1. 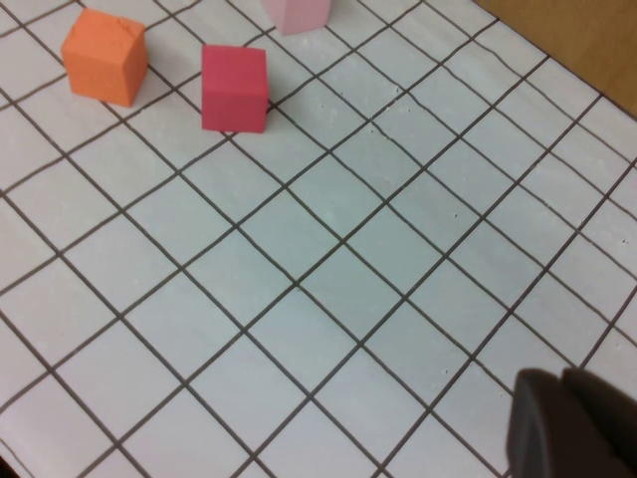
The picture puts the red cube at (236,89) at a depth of 34.6 centimeters.
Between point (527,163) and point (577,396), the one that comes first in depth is point (577,396).
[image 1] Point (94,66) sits 34.4 centimeters from the camera.
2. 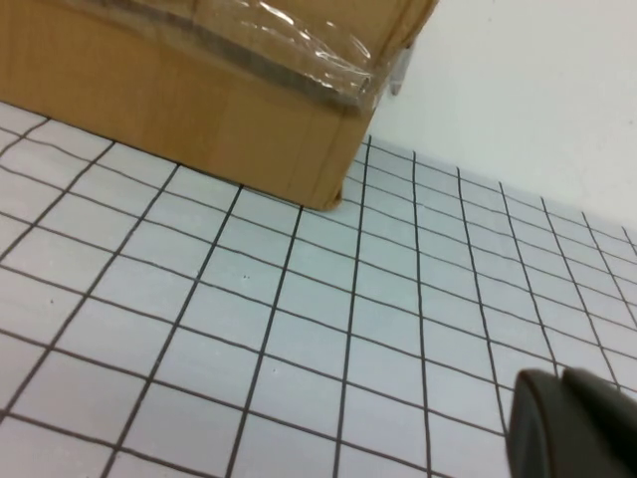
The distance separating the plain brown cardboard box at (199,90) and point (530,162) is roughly 37.2 centimeters.
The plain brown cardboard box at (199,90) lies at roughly 41.1 centimeters from the camera.
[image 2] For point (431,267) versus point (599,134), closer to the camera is point (431,267).
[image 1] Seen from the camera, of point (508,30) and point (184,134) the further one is point (508,30).
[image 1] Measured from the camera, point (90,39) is 34.2 centimeters away.
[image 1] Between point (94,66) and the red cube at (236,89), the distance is 8.0 centimeters.
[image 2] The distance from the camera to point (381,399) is 33.4 centimeters.
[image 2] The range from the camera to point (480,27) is 55.5 centimeters.
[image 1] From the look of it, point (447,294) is 34.9 centimeters from the camera.
